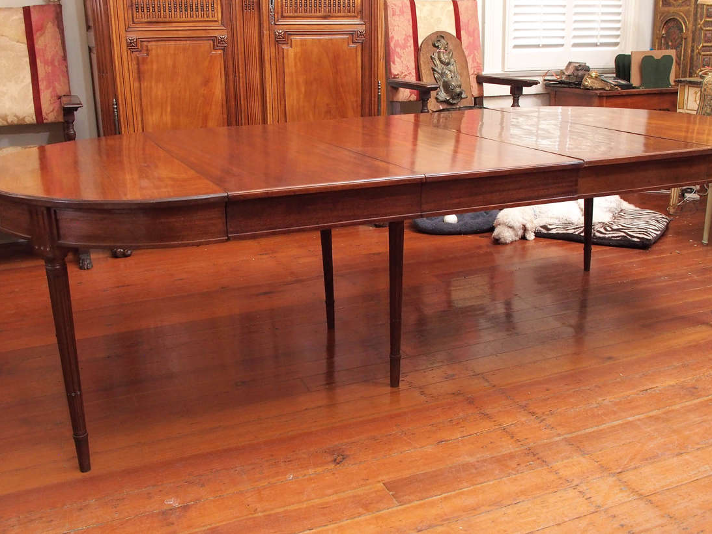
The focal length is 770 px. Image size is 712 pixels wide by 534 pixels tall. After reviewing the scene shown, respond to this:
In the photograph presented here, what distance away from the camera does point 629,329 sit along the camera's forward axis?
2809 millimetres

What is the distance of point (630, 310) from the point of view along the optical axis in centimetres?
299

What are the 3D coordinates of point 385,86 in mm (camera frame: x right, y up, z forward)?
(164, 1010, 4308)

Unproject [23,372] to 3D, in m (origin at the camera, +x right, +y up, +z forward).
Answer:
(-1.10, -0.35, 2.54)

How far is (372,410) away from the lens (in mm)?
2273

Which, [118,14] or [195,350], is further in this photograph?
[118,14]

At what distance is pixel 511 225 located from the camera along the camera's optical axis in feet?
13.0

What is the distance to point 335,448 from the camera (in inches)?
81.7

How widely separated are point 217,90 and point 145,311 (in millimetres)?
1340

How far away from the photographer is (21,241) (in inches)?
160

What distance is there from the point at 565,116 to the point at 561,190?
960 mm

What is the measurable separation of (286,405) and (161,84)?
6.79 ft

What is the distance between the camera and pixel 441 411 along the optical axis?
7.40 ft

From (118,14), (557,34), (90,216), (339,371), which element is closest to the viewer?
(90,216)

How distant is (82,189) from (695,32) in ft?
15.1

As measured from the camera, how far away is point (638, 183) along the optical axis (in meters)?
2.29

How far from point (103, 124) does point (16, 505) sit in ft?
7.64

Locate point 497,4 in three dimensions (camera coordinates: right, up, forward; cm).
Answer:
(91, 170, 497)

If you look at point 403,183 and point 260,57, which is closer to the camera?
point 403,183

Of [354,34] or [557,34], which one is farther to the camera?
[557,34]

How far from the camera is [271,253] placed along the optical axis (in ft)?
12.5

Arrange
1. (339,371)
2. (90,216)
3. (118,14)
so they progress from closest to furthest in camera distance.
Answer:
(90,216) → (339,371) → (118,14)

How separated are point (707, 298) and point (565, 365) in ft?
3.05
